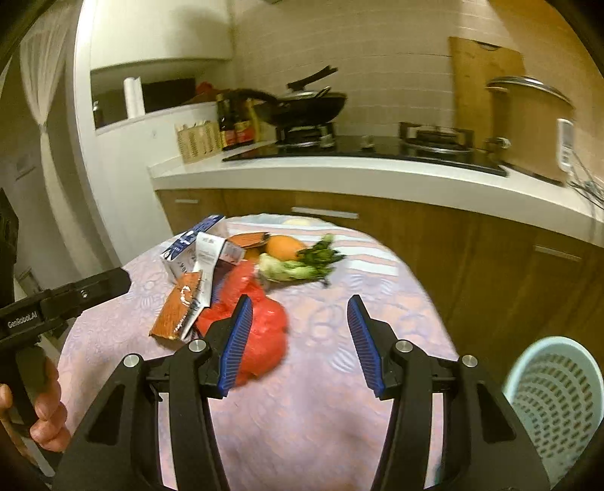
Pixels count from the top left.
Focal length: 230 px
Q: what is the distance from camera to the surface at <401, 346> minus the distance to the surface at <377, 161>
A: -12.9 in
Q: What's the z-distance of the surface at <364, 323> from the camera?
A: 3.7 in
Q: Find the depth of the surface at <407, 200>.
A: 14.4 in
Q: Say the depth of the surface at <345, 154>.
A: 18.1 in
